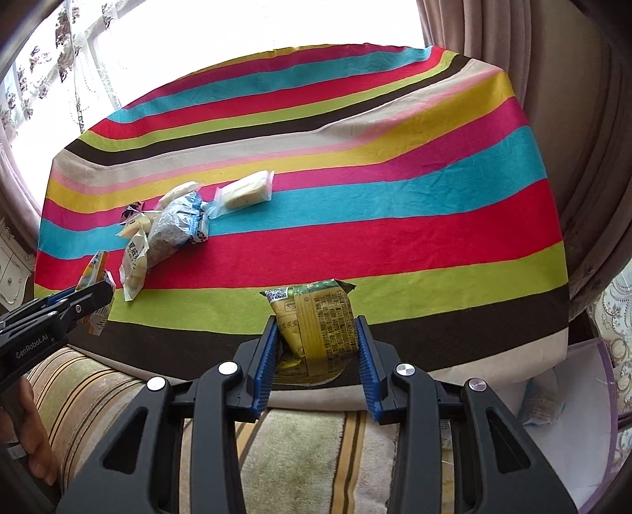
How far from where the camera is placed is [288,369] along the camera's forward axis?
0.10 metres

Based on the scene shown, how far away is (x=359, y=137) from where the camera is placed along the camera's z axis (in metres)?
0.33

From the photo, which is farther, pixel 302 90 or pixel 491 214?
pixel 302 90

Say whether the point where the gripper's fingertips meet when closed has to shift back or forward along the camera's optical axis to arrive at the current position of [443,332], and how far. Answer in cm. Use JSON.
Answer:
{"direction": "forward", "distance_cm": 3.6}

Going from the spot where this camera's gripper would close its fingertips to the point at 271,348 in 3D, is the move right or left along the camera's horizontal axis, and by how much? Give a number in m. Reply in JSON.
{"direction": "left", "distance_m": 0.020}

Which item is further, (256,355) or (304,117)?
(304,117)

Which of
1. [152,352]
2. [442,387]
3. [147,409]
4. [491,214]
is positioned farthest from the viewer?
[491,214]

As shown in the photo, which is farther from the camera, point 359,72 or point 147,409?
point 359,72

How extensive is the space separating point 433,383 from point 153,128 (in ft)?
2.17

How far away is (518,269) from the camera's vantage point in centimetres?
18.4

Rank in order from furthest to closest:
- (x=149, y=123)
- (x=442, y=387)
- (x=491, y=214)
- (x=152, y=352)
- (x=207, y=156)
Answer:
1. (x=149, y=123)
2. (x=207, y=156)
3. (x=491, y=214)
4. (x=152, y=352)
5. (x=442, y=387)

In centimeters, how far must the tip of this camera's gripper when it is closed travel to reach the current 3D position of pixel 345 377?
5.3

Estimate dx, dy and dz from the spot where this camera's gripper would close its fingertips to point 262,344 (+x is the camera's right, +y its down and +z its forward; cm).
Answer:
(-2.3, -0.3, -3.6)

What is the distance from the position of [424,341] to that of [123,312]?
30.0cm

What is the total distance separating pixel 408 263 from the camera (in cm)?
20.6

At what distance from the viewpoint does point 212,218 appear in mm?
270

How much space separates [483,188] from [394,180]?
112 millimetres

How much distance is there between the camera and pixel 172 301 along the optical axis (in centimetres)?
20.8

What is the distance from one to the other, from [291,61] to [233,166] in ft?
1.06

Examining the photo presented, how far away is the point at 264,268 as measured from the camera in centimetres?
22.0

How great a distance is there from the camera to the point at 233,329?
18.6 centimetres

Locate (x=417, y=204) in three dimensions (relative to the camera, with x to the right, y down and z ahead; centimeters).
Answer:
(11.1, -6.5, 25.0)

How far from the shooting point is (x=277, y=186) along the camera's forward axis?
0.30 meters

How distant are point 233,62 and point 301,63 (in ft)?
0.57

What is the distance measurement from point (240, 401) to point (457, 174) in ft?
0.98

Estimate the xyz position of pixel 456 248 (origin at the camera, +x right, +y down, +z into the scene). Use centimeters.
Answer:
(13.5, -1.4, 21.0)

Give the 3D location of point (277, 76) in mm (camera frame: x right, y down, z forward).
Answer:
(-90, -420, 426)
